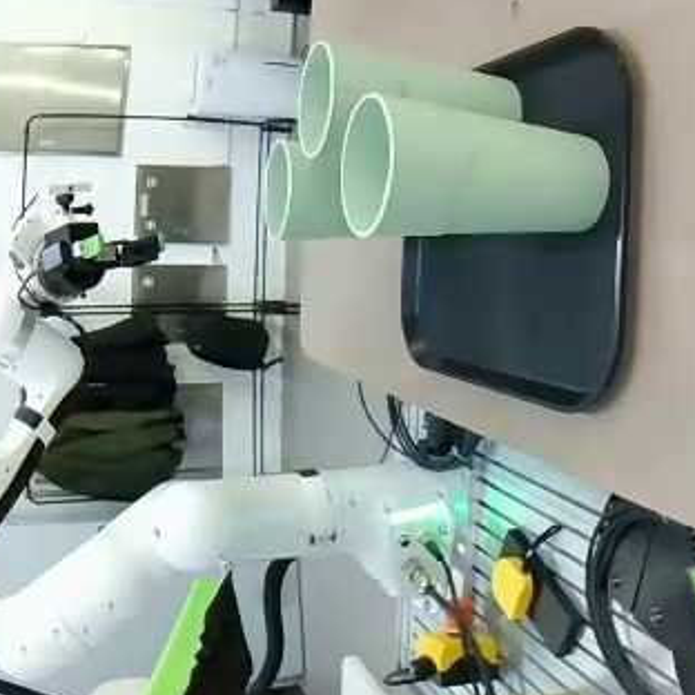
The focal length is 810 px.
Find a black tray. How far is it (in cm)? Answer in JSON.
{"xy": [517, 315], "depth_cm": 62.3}
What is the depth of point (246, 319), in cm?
424.0
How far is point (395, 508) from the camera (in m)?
1.006
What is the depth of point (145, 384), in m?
3.926
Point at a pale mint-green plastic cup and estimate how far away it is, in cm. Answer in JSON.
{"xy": [428, 170], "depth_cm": 44.6}
